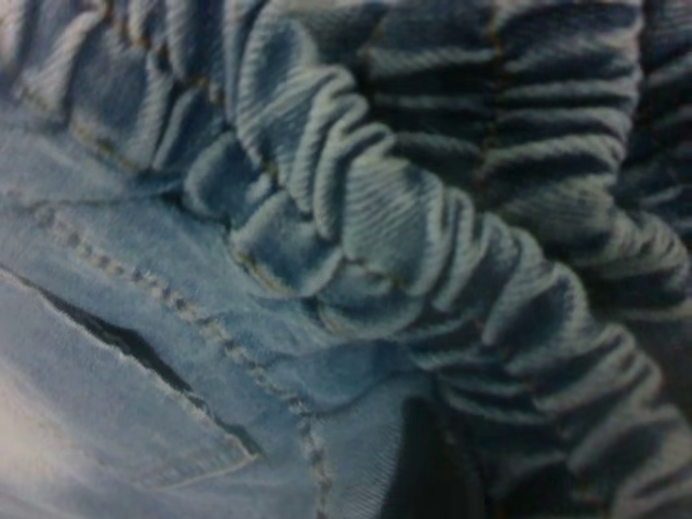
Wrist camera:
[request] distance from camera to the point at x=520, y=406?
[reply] 0.103 m
